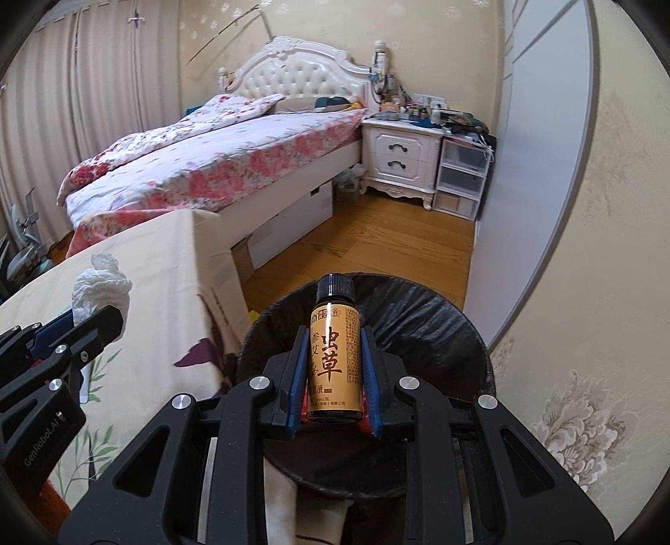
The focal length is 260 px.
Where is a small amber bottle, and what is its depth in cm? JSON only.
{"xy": [333, 377], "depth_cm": 9.6}
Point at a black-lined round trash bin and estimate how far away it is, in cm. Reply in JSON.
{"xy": [415, 324], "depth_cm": 30.5}
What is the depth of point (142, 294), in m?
0.222
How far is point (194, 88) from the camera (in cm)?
229.0
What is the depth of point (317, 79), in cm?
172.3
